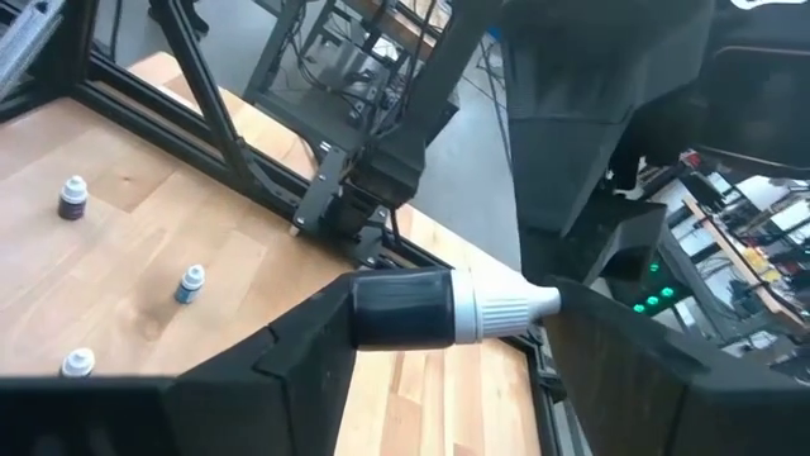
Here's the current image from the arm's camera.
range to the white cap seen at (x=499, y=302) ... 9.2 cm
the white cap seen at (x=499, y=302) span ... 2.3 cm
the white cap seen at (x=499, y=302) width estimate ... 1.4 cm
